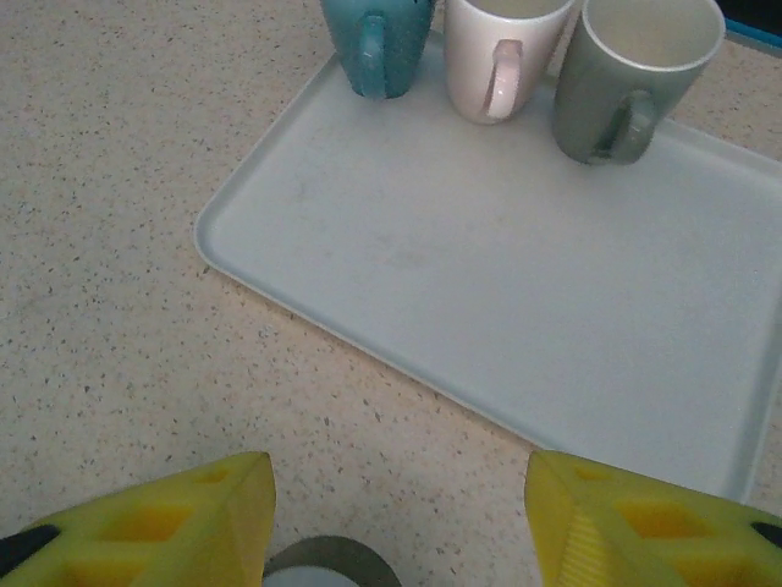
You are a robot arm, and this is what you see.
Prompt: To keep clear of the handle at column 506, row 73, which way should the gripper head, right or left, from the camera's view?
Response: left

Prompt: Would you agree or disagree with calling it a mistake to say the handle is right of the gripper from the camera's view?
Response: disagree

